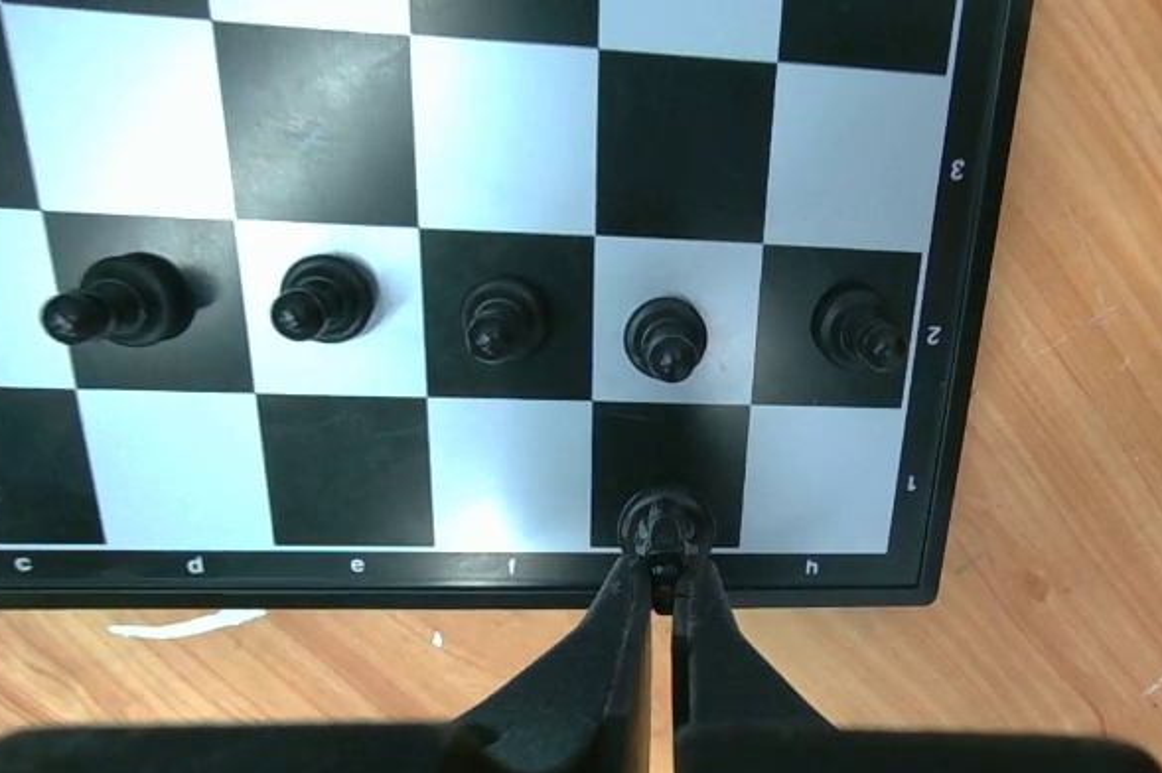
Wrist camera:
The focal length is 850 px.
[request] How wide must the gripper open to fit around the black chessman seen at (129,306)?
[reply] ~1.5 cm
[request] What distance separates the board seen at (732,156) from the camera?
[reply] ~15.4 cm
